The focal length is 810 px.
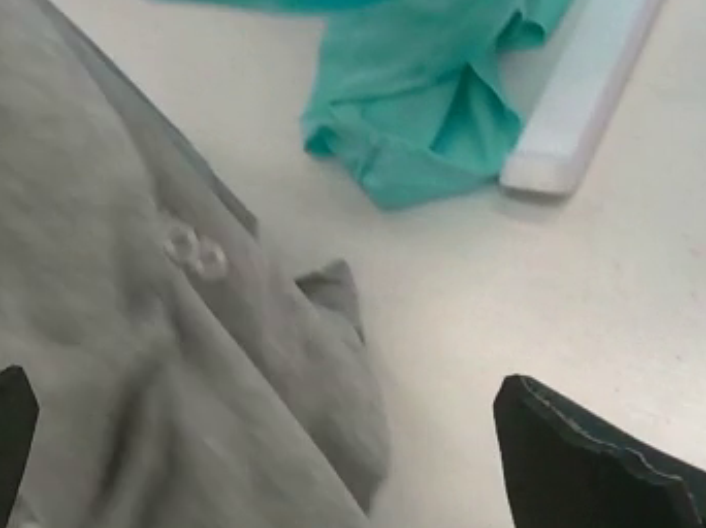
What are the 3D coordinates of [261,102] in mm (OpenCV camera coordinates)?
(-56, -97, 490)

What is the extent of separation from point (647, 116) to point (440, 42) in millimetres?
108

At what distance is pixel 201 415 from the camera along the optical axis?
0.225 metres

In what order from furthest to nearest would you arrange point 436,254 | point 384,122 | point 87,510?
point 384,122 → point 436,254 → point 87,510

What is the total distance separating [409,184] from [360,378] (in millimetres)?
121

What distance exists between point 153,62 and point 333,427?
13.08 inches

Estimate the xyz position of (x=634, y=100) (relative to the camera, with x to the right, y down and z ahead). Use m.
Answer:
(0.140, -0.082, 0.419)

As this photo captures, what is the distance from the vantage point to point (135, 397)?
0.725 feet

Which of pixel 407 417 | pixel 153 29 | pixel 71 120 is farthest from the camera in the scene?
pixel 153 29

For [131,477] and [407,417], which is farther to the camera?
[407,417]

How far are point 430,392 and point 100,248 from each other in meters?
0.191

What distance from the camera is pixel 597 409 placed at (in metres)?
0.339

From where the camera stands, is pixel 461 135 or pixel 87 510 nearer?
pixel 87 510

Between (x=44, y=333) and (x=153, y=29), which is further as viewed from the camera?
(x=153, y=29)

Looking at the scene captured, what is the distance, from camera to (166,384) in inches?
8.78

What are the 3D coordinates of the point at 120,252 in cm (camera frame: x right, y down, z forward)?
(-6.2, -0.3, 21.3)

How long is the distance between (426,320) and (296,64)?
0.659ft

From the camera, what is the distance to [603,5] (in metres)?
0.429

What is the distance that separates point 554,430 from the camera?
0.409 feet

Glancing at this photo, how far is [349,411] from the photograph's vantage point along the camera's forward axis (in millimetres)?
308

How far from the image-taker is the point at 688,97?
0.411 metres

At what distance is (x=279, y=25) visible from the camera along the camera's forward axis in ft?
1.716

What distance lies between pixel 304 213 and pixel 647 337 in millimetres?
183
